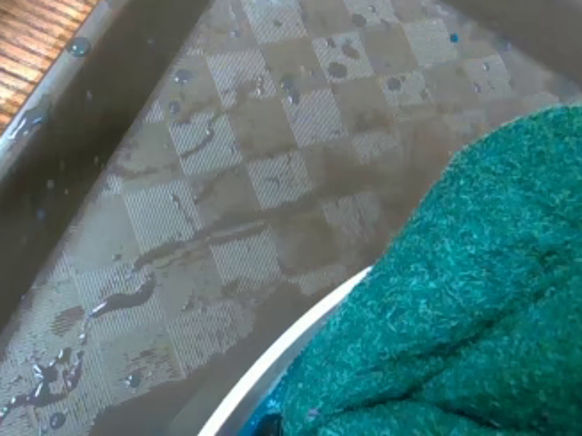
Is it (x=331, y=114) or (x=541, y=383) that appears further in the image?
(x=331, y=114)

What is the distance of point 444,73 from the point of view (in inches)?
5.56

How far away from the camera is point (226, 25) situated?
0.128m

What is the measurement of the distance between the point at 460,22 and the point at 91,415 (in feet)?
0.405

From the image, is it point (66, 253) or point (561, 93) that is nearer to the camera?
point (66, 253)

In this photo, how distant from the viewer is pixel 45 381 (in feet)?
0.321

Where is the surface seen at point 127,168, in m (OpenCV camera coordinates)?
(-0.031, -0.009, 0.113)

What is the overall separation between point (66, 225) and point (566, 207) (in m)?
0.083

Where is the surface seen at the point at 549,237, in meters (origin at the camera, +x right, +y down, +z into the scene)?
(0.029, 0.002, 0.063)

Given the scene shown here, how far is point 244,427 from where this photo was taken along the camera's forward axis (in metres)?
0.099

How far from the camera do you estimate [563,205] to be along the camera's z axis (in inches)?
2.45

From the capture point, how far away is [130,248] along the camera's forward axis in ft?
0.356

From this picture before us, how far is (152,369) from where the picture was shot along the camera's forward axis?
103 mm

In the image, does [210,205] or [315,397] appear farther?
[210,205]

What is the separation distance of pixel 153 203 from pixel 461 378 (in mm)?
67

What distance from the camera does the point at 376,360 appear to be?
0.079 m

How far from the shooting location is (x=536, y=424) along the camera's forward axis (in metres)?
0.064

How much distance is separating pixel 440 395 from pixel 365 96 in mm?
77

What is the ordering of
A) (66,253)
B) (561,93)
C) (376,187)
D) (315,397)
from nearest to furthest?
(315,397) → (66,253) → (376,187) → (561,93)

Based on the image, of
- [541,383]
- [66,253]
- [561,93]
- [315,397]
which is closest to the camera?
[541,383]

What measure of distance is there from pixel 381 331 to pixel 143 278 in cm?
5.0

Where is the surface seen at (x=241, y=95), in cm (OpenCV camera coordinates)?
(-1.0, -2.6, 12.4)

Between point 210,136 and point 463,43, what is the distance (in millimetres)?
70
